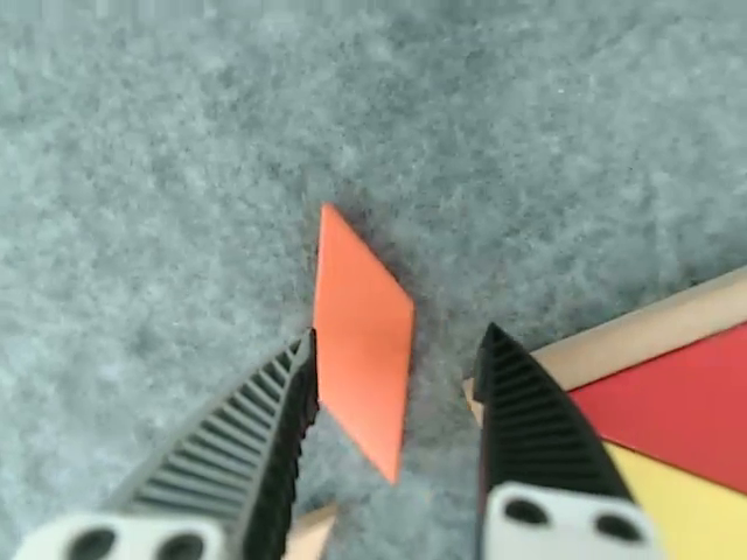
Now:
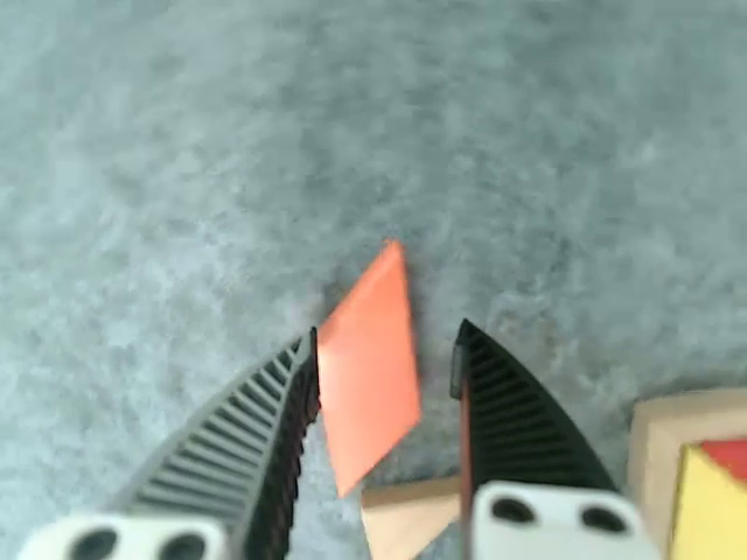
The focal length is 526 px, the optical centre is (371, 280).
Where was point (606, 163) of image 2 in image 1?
[327, 172]
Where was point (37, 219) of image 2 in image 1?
out of view
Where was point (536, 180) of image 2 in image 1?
[275, 204]
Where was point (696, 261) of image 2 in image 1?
[452, 230]
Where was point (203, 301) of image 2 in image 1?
[43, 391]
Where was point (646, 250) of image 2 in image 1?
[399, 234]
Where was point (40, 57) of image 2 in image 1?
out of view
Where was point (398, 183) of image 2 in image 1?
[164, 242]
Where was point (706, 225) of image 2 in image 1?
[444, 196]
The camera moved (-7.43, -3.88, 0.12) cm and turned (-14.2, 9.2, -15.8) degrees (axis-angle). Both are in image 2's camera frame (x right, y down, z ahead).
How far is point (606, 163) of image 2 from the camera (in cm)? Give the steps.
In image 1: (327, 172)
Lens distortion: small
Corrected for the turn = (327, 172) rotated by (14.2, -9.2, 15.8) degrees = (287, 1)
Disparity in x = 287 - 606 = -319 px
Pixels from centre = 287 - 371 = -84 px
Depth = (focal length · move right - pixels from centre · move ahead) / disparity = (526 · (-7.43) - (-84) · 0.12) / (-319) = (-3908.18 - (-10.08)) / (-319) = -3898.1 / (-319) = 12.2 cm
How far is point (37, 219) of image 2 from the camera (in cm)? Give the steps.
In image 1: out of view, so can't triangulate
Depth by eye ≈ 12.4 cm
